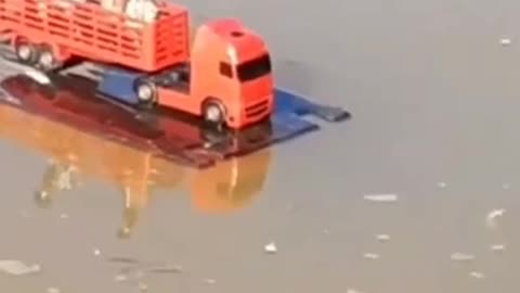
> Judging from the image, how far is the red truck cab at (218,77) from the truck windshield at (254,68)? A rough figure will do. Write numbers in words.
five centimetres
